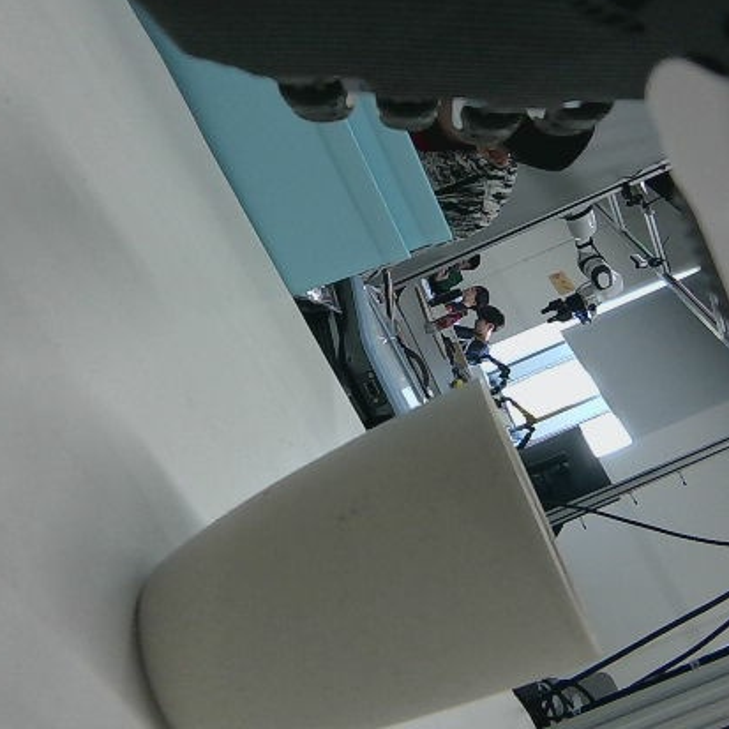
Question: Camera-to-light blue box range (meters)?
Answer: 0.546

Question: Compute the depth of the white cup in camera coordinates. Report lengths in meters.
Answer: 0.185

